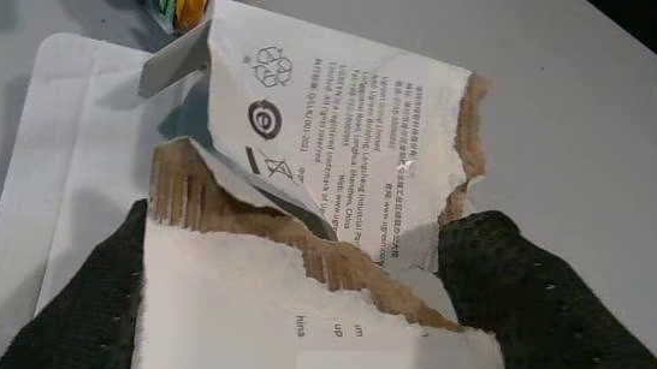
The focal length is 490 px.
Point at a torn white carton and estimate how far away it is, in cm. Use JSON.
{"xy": [351, 126], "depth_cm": 10.5}
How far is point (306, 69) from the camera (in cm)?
10.5
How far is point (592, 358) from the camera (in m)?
0.062
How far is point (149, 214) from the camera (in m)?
0.080
